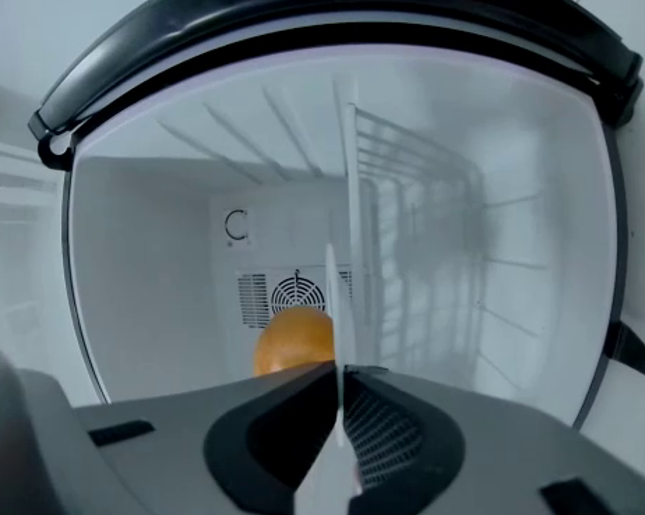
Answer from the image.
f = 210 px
[INFO] the surface at (436,346) distance from viewpoint (millimeters): 287
[INFO] the fan grille at (298,293) distance from viewpoint (millimeters): 306
[INFO] the food at (295,341) distance from viewpoint (millimeters): 130
[INFO] the surface at (186,94) distance from viewpoint (millimeters): 97
[INFO] the surface at (464,105) distance from viewpoint (millimeters): 105
[INFO] the surface at (275,256) distance from viewpoint (millimeters): 311
[INFO] the surface at (436,346) to the fan grille at (298,293) straight line (millimeters): 231
[INFO] extra depth of the surface at (468,176) over the surface at (413,113) (millimeters): 108
